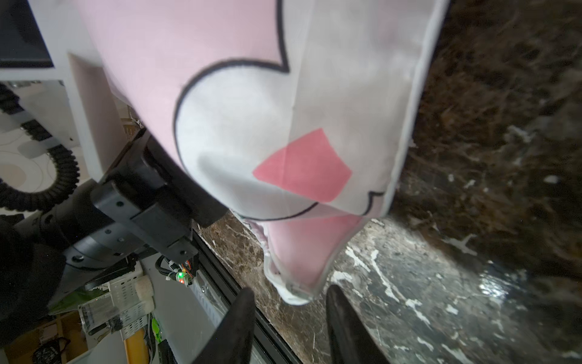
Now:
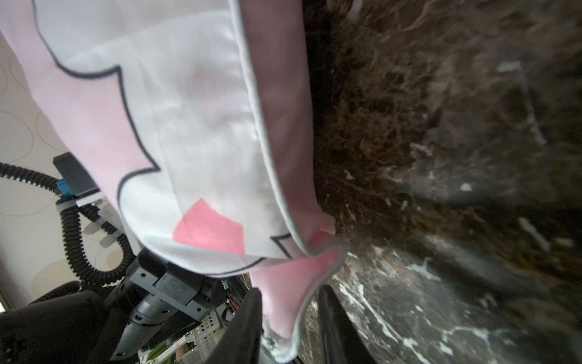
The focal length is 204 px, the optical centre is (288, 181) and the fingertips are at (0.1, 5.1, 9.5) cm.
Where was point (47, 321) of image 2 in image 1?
out of view
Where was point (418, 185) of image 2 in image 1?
[496, 168]
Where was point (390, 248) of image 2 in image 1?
[431, 221]
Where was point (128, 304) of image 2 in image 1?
[62, 240]
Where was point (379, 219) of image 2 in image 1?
[430, 192]
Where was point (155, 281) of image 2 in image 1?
[135, 214]
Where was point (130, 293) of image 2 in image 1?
[65, 226]
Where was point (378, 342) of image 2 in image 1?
[374, 300]
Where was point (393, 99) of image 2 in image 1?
[512, 74]
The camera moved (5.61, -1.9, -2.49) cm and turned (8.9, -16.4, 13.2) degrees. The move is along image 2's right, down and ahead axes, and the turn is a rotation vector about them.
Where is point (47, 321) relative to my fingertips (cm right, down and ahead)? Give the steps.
Same point in image 1: out of view, so can't triangulate
Depth by eye: about 13.2 cm
Right of the camera: about -15.7 cm
Down from the camera: about 8.5 cm
From the fingertips = (right, down, depth) - fingertips = (-15.7, 8.5, 13.2) - (0.1, 5.1, 9.5) = (-15.8, 3.4, 3.7) cm
Between the fingers? no
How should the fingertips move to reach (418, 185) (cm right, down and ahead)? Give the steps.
Same point in image 1: (496, 168)
Lens distortion: small
Corrected for the turn = (496, 168) rotated by (-8.9, 16.4, -13.2) degrees = (651, 124)
Parallax in x = 651 - 418 = 233 px
Pixels from centre = 651 - 288 = 363 px
Depth = (focal length * move right - pixels from centre * move ahead) / parallax = (204 * 5.61 - 363 * (-2.49)) / 233 = (1144.44 - (-903.87)) / 233 = 2048.31 / 233 = 8.8 cm
Right of the camera = (x - centre x) * depth / focal length = (418 - 288) * 8.8 / 204 = 5.6 cm
Down from the camera = (y - centre y) * depth / focal length = (185 - 181) * 8.8 / 204 = 0.2 cm
From the fingertips = (right, down, depth) - fingertips = (5.6, 0.2, 8.8) - (0.1, 5.1, 9.5) = (5.5, -4.9, -0.7) cm
Between the fingers? no
